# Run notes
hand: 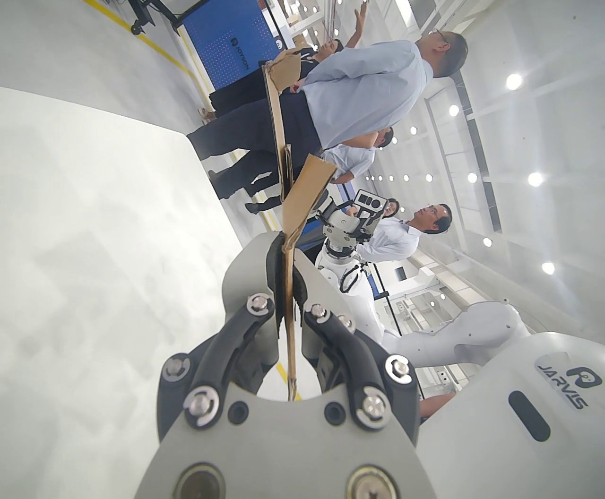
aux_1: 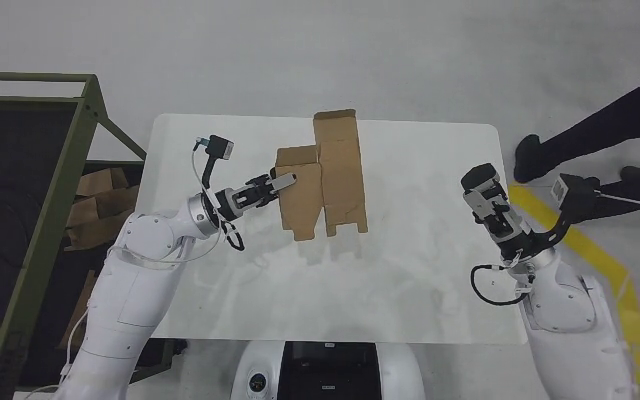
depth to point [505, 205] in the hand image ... 3.52 metres
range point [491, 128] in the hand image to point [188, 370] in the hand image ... 4.81 metres
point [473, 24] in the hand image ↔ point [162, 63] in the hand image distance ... 3.96 metres
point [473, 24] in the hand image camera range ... 2.67 metres
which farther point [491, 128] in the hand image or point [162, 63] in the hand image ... point [491, 128] in the hand image
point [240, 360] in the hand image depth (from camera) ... 0.08 metres
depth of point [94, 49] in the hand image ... 1.21 metres
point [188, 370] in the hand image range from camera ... 0.07 metres
